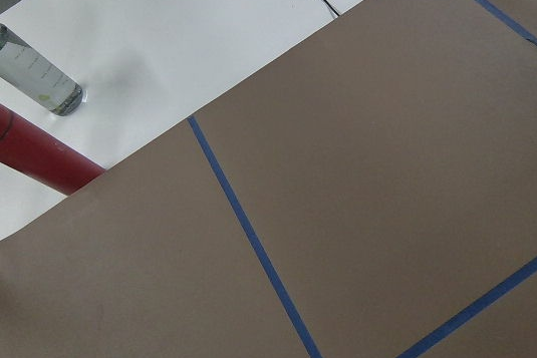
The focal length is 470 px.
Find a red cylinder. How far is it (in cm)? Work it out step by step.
Position in the image: (32, 151)
Endpoints: (29, 175), (53, 136)
Size in the image = √((53 - 29)² + (175 - 136)²) = 46 px
Physical size ≈ 6.0 cm
Depth = focal length × physical size / size in the image = 470 × 6.0 / 46 = 61.3 cm
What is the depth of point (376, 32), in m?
0.623
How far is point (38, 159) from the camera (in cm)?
62.9
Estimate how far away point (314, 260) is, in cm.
50.1
